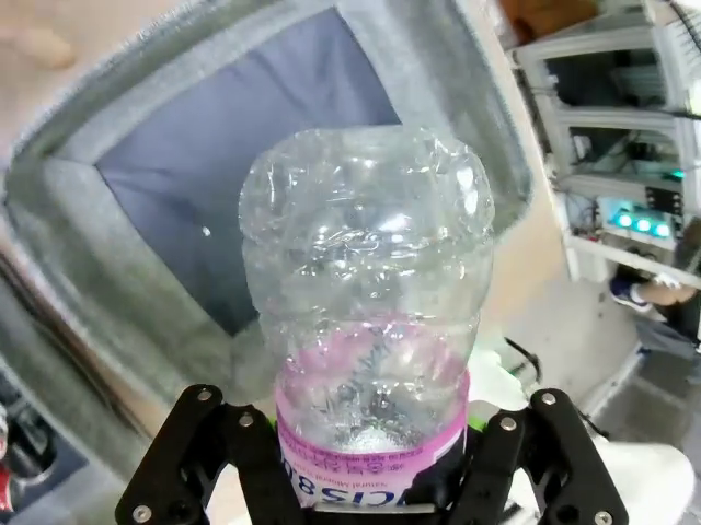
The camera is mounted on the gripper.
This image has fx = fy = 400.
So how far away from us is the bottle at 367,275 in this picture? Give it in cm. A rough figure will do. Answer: 9 cm
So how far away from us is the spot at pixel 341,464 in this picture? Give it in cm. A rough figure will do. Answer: 9 cm
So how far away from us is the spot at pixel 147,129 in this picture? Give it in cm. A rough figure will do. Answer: 22 cm
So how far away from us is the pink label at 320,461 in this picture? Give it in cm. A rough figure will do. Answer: 9 cm
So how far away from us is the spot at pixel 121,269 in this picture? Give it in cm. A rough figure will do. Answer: 23 cm
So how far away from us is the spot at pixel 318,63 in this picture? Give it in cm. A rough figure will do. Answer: 26 cm
